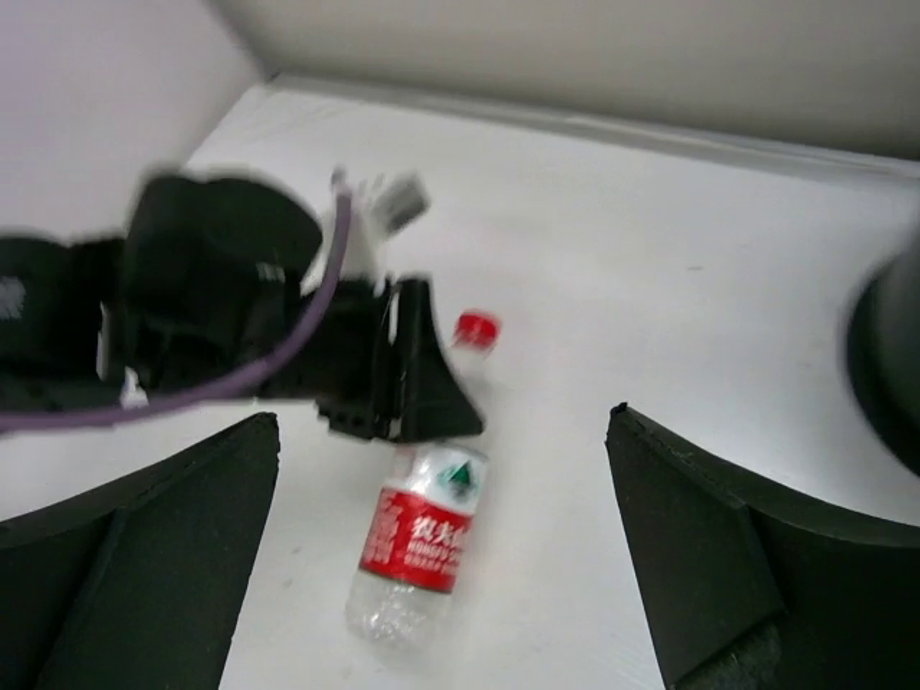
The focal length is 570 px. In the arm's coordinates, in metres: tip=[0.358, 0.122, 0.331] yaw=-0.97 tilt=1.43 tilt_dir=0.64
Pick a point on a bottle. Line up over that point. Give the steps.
Bottle: pixel (419, 539)
Where the gripper would land: (590, 593)
Error right in the image: about -0.086 m
Error up in the image: about 0.020 m
Image right, in the arm's axes = (cos(yaw), sin(yaw)) = (cos(-0.97), sin(-0.97)) = (0.565, -0.825)
Image up, in the arm's axes = (-sin(yaw), cos(yaw)) = (0.825, 0.565)
Move = error right * image right + error up * image up = -0.086 * (0.565, -0.825) + 0.020 * (0.825, 0.565) = (-0.032, 0.082) m
New position = tip + move = (0.358, 0.122) + (-0.032, 0.082) = (0.326, 0.204) m
Distance to move = sqrt((-0.032)^2 + 0.082^2) = 0.088 m
Already lined up (within 0.02 m)? 0.088 >= 0.02, so no
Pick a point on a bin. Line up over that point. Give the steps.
Bin: pixel (891, 374)
Where the gripper would land: (590, 593)
Error right in the image: about 0.214 m
Error up in the image: about 0.115 m
Image right, in the arm's axes = (cos(yaw), sin(yaw)) = (cos(-0.97), sin(-0.97)) = (0.565, -0.825)
Image up, in the arm's axes = (-sin(yaw), cos(yaw)) = (0.825, 0.565)
Move = error right * image right + error up * image up = 0.214 * (0.565, -0.825) + 0.115 * (0.825, 0.565) = (0.216, -0.112) m
New position = tip + move = (0.358, 0.122) + (0.216, -0.112) = (0.574, 0.010) m
Distance to move = sqrt(0.216^2 + (-0.112)^2) = 0.243 m
Already lined up (within 0.02 m)? 0.243 >= 0.02, so no
